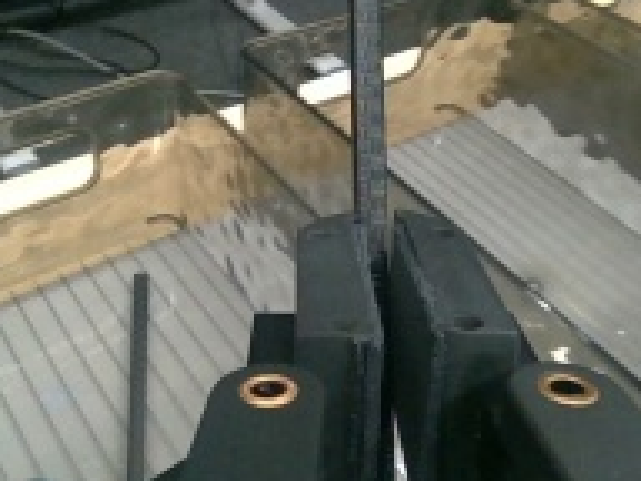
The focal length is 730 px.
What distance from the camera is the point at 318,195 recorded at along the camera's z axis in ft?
0.956

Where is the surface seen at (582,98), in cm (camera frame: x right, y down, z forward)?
(12.9, -7.0, 35.9)

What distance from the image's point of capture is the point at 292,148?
0.298 metres

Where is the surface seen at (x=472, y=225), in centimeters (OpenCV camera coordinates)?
(7.3, -0.7, 35.3)

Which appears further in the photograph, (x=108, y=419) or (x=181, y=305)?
(x=181, y=305)

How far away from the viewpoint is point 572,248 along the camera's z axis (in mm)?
347

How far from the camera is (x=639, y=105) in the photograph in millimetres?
335

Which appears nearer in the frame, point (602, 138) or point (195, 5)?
point (602, 138)

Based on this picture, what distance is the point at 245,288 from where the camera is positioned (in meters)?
0.298

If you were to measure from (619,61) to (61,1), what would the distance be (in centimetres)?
176.1

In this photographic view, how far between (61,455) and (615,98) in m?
0.285

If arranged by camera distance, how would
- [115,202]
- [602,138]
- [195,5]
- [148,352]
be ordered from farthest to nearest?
[195,5] > [602,138] > [115,202] > [148,352]

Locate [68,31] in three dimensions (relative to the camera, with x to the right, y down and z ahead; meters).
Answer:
(-0.609, -0.503, 1.726)

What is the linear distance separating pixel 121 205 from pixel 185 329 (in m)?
0.063

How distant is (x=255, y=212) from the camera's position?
270 mm

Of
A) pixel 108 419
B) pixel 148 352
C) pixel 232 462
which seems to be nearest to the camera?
pixel 232 462

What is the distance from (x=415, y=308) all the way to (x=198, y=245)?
0.242 m

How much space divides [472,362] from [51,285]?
0.251 meters

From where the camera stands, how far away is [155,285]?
0.983 ft

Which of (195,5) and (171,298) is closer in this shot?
(171,298)

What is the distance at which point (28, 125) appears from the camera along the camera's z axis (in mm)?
258

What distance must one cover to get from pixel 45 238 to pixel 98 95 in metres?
0.065

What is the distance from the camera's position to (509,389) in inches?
2.80
